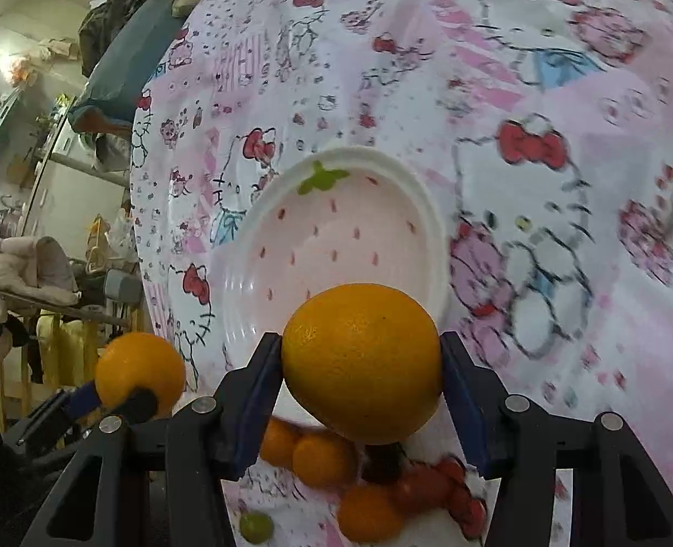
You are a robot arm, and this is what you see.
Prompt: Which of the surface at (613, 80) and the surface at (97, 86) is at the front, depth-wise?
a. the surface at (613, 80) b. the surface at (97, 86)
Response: a. the surface at (613, 80)

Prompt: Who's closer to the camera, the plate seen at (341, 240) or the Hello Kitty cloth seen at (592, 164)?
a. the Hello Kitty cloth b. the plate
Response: a. the Hello Kitty cloth

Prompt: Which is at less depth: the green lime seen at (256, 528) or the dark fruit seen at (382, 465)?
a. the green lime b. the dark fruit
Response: b. the dark fruit

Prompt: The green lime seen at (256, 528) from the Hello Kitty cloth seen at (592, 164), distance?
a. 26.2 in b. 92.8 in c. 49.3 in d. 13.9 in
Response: d. 13.9 in

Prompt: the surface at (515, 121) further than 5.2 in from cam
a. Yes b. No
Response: a. Yes

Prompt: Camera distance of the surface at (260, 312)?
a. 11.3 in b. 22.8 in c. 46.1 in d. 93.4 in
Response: a. 11.3 in

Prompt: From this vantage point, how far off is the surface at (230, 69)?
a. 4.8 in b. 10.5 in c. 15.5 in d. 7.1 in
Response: c. 15.5 in

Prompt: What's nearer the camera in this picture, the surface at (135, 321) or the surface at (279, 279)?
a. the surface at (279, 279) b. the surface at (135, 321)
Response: a. the surface at (279, 279)

